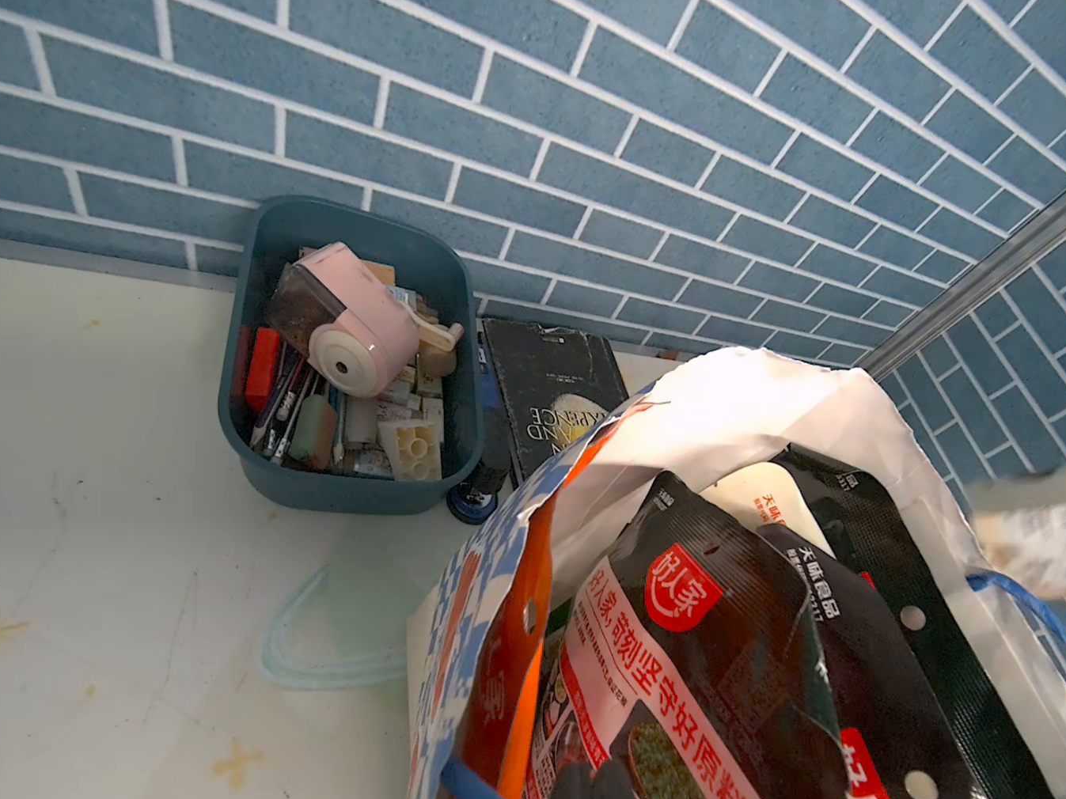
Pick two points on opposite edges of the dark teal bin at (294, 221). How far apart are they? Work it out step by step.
True size ≈ 23.9 cm
Edges: (341, 512), (372, 214)
Size in pixels = √((372 − 341)² + (512 − 214)²) = 300 px
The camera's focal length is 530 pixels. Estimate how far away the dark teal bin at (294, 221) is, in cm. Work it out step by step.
Distance = focal length × true size / size in pixels = 530 × 23.9 / 300 = 42.2 cm
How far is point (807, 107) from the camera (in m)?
0.46
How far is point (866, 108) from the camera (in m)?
0.48
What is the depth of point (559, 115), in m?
0.42
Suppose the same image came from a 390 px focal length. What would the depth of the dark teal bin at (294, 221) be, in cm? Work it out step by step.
Distance = focal length × true size / size in pixels = 390 × 23.9 / 300 = 31.1 cm
